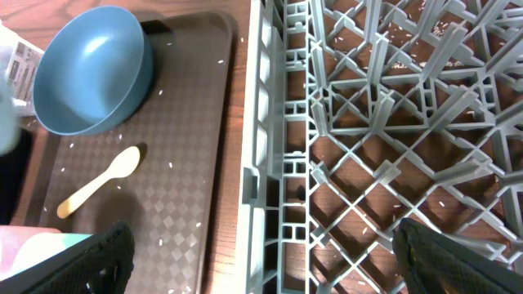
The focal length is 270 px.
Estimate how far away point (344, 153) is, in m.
0.283
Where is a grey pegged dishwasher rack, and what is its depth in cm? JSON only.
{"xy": [297, 16], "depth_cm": 32.8}
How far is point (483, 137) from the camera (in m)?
0.238
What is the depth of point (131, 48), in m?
0.407
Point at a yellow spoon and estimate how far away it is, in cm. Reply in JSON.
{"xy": [124, 164], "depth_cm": 36.3}
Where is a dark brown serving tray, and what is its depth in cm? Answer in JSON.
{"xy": [158, 199], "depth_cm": 34.0}
